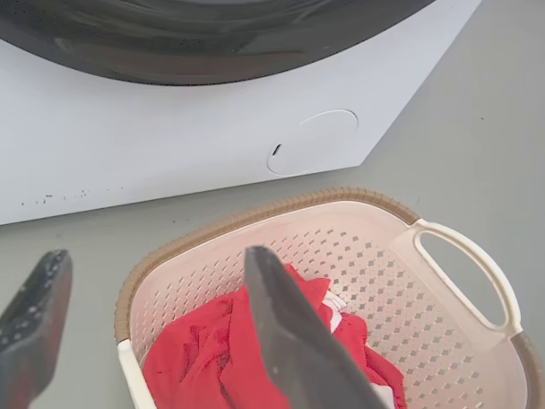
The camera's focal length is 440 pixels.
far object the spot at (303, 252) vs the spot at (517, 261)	spot at (517, 261)
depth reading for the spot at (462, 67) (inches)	39
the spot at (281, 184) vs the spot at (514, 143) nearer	spot at (281, 184)
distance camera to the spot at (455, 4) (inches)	19
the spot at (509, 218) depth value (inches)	29
